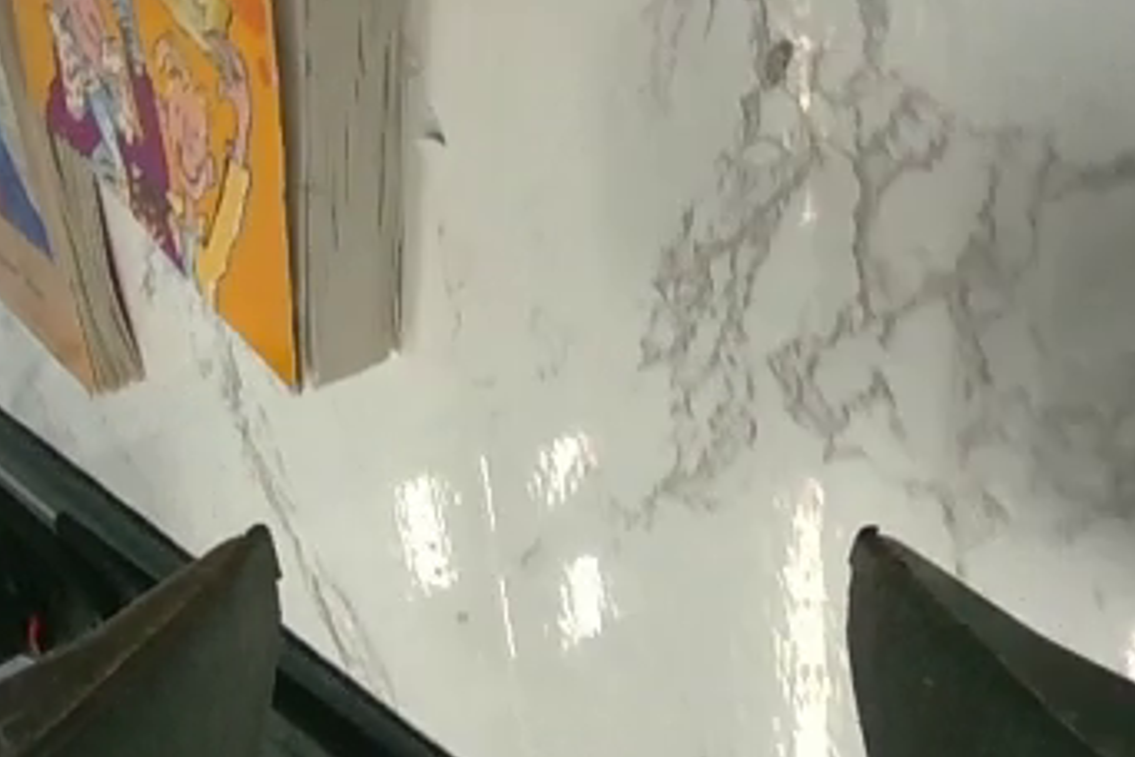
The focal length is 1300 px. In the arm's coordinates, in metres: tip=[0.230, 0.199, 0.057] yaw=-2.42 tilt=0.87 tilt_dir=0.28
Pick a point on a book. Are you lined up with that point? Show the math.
Book: pixel (21, 217)
Where the gripper would land if lowered vertically: (822, 415)
Error right in the image ≈ -0.264 m
Error up in the image ≈ -0.047 m (measured parallel to the ground, though from here the point appears above the landing spot)
Image right, in the arm's axes = (cos(yaw), sin(yaw)) = (cos(-2.42), sin(-2.42)) = (-0.751, -0.661)
Image up, in the arm's axes = (-sin(yaw), cos(yaw)) = (0.661, -0.751)
Move = error right · image right + error up · image up = -0.264 · (-0.751, -0.661) + (-0.047) · (0.661, -0.751) = (0.167, 0.210) m
New position = tip + move = (0.230, 0.199) + (0.167, 0.210) = (0.397, 0.409) m
Length of the move = √(0.167² + 0.210²) = 0.268 m
Lined up (within 0.02 m)? 0.268 ≥ 0.02, so no
